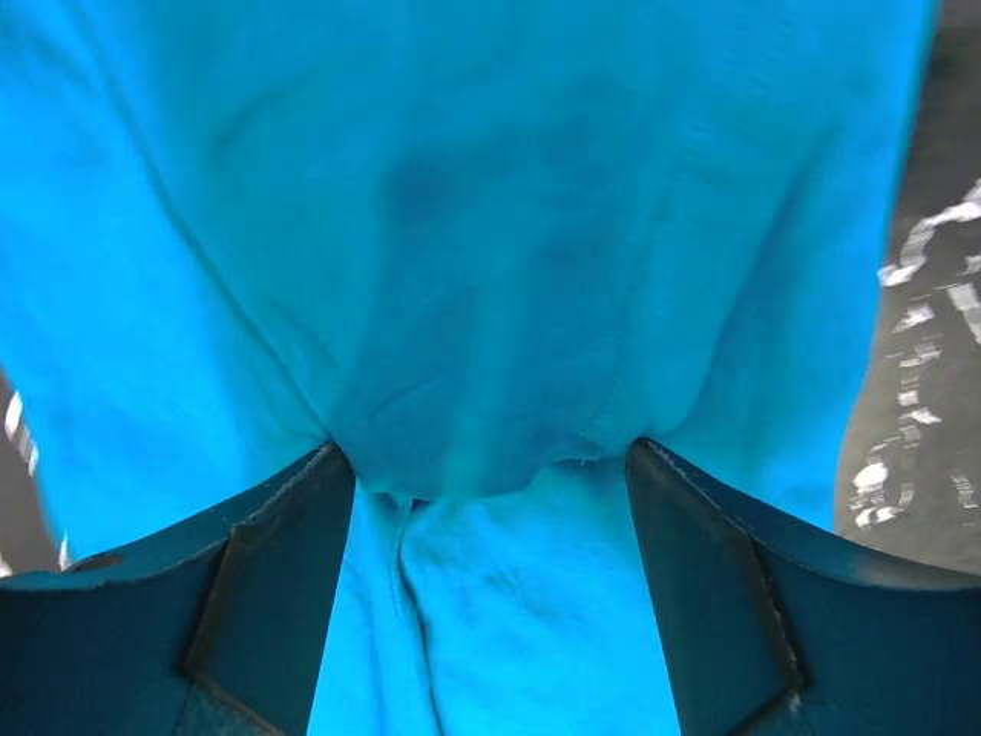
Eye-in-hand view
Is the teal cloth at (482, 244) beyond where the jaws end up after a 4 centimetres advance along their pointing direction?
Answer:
No.
